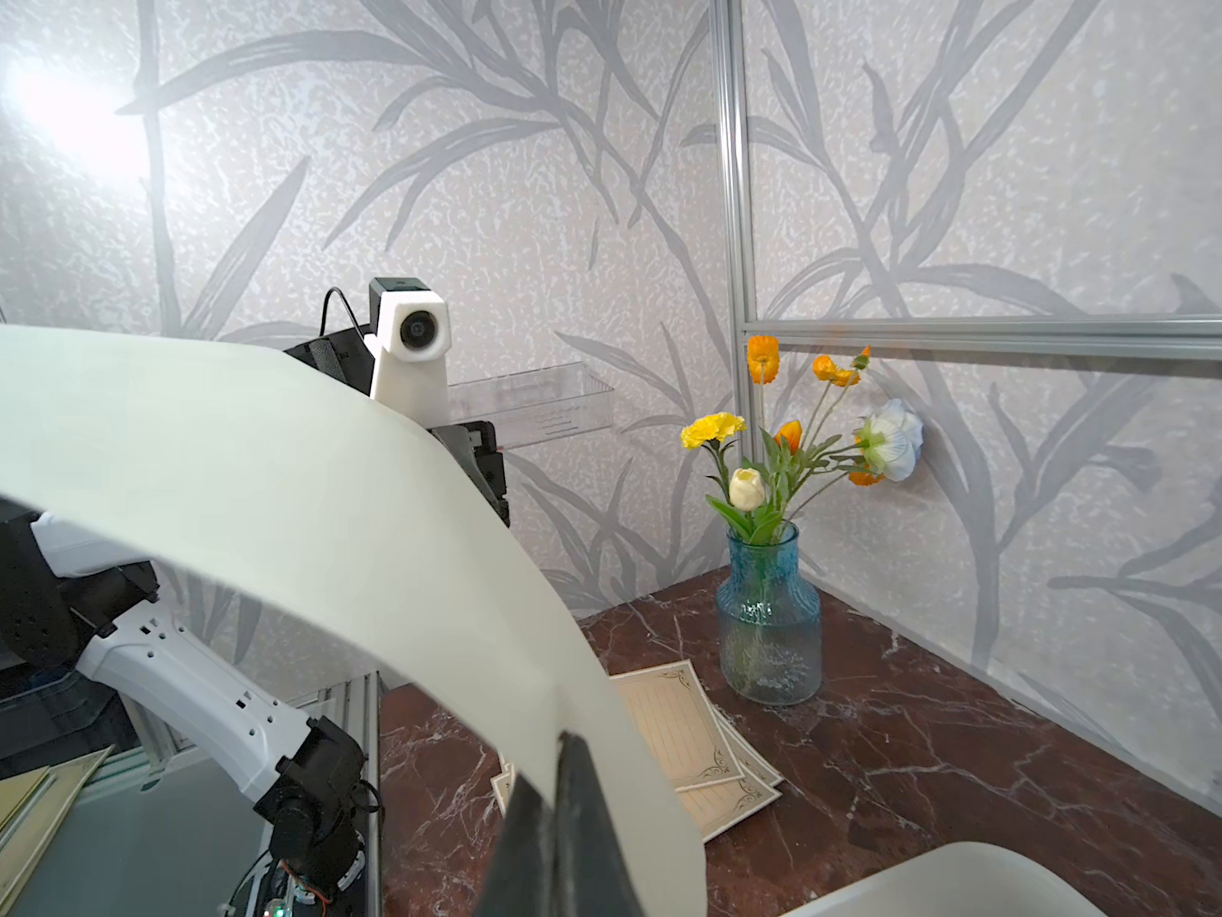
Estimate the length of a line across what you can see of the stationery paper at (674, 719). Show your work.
Actual size ≈ 16.9 cm
Endpoints: (649, 668), (707, 785)
Size in pixels = √((707 - 649)² + (785 - 668)²) = 131 px
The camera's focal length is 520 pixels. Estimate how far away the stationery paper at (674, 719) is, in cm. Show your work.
Depth = focal length · actual size / size in pixels = 520 · 16.9 / 131 = 67.1 cm
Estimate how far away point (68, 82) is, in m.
0.581
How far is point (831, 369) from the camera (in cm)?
64.5
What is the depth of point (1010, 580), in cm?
60.1
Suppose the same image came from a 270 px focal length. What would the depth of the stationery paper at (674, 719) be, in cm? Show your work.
Depth = focal length · actual size / size in pixels = 270 · 16.9 / 131 = 34.8 cm
